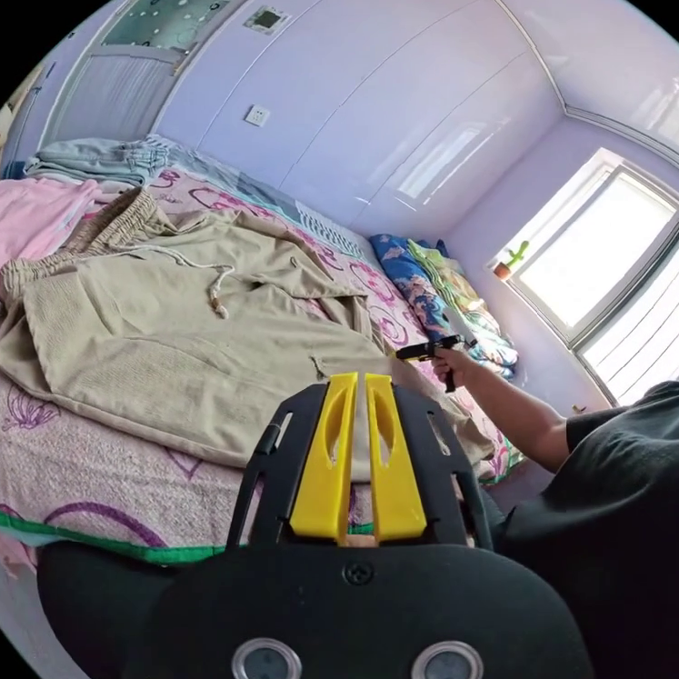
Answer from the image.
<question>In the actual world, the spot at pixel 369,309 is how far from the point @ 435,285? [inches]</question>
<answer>23.9 inches</answer>
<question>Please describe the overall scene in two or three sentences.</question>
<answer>The photo shows a bedroom with pale purple walls and a bright window, seen through a wide-angle lens. A pair of beige trousers is spread out on a bed, with other folded clothes and bedding placed around it. A person in a dark short-sleeved top is beside the bed holding a black device, and a black and yellow gripper occupies the foreground.</answer>
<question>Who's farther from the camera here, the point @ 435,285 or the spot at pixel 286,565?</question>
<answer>the point @ 435,285</answer>
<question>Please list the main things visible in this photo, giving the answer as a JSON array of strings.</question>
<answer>["bed", "patterned bed cover", "beige drawstring trousers", "folded clothes", "pink fabric", "folded bedding", "window", "potted cactus", "wall socket", "person", "black and yellow gripper", "black handheld device"]</answer>
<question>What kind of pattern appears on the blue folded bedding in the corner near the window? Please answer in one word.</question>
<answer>Floral</answer>
